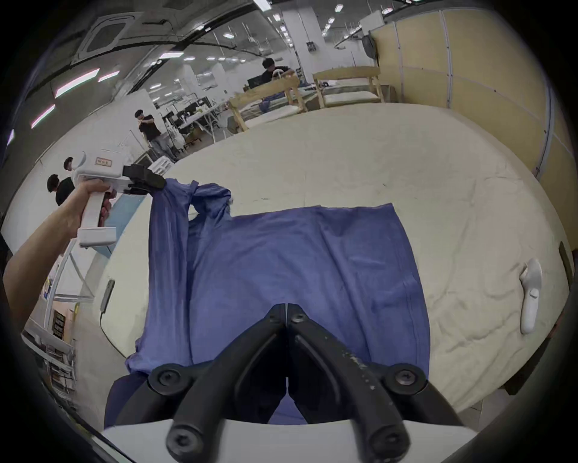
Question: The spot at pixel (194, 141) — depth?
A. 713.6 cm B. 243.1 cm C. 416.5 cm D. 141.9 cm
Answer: C

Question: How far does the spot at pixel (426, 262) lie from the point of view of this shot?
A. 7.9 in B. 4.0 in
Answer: A

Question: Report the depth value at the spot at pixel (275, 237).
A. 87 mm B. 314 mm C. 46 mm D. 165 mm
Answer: B

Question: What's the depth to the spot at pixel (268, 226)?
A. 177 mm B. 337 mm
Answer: B

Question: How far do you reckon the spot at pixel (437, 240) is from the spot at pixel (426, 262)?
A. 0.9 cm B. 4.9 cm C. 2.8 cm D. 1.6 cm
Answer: B

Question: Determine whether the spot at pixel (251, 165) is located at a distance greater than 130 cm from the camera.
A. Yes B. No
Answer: B

